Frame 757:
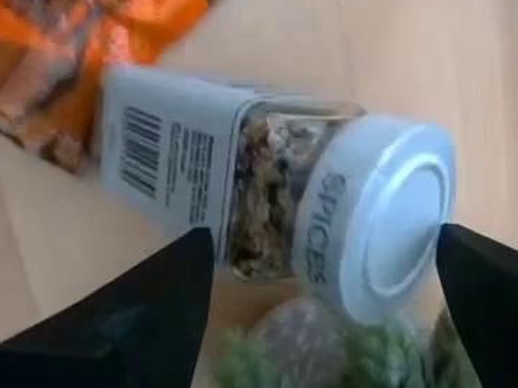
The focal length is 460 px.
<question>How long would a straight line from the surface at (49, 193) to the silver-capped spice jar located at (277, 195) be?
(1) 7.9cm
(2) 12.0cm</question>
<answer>2</answer>
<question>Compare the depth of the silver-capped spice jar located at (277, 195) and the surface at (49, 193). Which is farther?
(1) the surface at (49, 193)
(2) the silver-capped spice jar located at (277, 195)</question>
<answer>1</answer>
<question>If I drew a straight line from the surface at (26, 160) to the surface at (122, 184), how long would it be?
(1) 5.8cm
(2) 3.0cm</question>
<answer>1</answer>
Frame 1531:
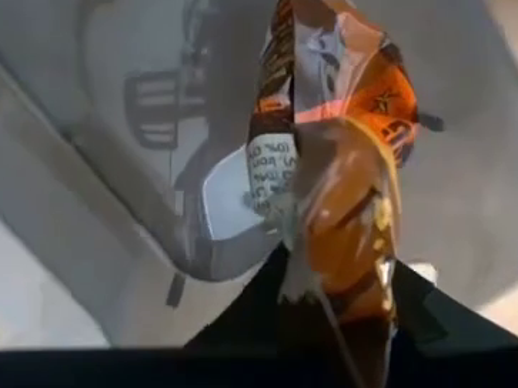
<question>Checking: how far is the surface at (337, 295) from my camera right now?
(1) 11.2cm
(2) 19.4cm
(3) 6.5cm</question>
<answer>3</answer>
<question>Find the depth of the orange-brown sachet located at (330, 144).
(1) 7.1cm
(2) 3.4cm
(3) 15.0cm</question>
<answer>1</answer>
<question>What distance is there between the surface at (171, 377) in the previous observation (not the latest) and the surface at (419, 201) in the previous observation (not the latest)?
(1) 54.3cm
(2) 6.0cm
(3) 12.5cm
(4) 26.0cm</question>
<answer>2</answer>
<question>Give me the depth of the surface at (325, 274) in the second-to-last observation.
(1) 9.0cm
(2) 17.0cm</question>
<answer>1</answer>
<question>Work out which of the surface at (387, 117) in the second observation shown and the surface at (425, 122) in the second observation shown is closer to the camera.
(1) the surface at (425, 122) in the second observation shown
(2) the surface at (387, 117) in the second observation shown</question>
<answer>2</answer>
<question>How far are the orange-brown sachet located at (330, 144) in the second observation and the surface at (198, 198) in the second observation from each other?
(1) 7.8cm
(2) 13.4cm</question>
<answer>2</answer>
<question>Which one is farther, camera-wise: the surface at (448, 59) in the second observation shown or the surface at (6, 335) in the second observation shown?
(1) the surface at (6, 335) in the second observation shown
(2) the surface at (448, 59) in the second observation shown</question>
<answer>1</answer>
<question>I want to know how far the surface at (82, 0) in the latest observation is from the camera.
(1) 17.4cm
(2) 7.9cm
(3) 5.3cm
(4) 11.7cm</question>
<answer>1</answer>
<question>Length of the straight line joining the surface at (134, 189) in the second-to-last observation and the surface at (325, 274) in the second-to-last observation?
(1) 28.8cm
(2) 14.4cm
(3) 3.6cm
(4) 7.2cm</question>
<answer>4</answer>
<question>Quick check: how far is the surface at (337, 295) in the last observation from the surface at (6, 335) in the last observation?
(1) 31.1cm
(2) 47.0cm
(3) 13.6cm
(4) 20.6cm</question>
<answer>4</answer>
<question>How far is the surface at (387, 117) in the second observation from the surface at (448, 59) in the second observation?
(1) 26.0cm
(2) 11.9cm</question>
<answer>2</answer>
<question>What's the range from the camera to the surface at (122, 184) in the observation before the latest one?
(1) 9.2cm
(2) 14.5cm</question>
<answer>2</answer>
